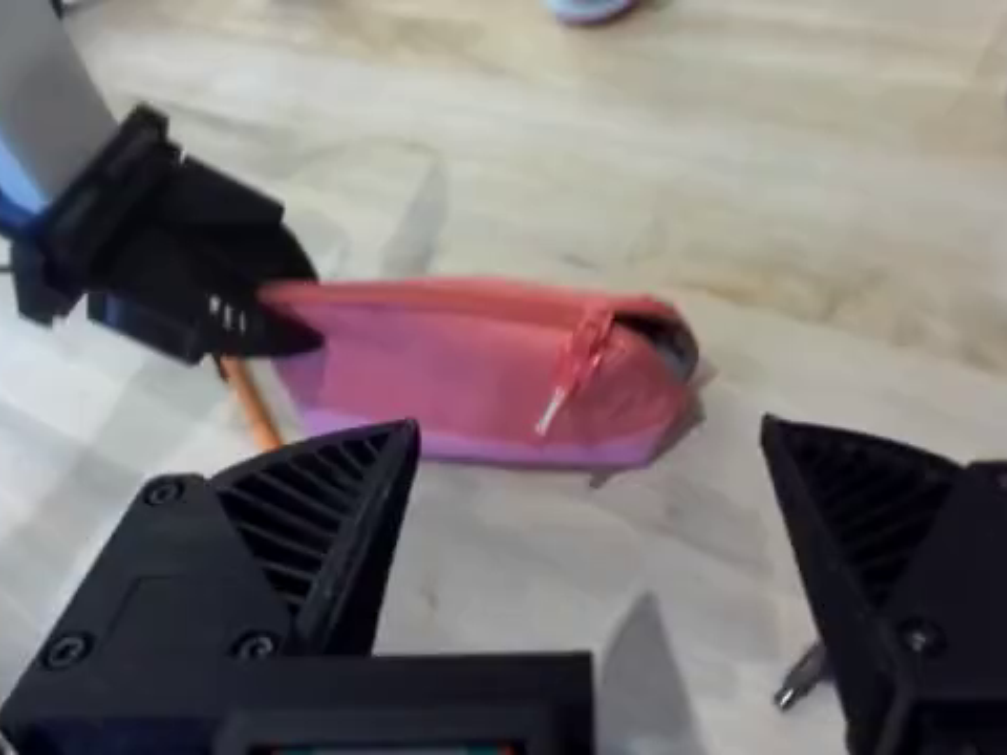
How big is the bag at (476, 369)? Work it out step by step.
Actual size ≈ 21.0 cm
Endpoints: (290, 358), (688, 383)
Size in the image = √((688 − 290)² + (383 − 358)²) = 399 px
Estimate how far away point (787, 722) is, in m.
0.32
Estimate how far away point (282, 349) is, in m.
0.39
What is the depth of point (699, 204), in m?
0.46
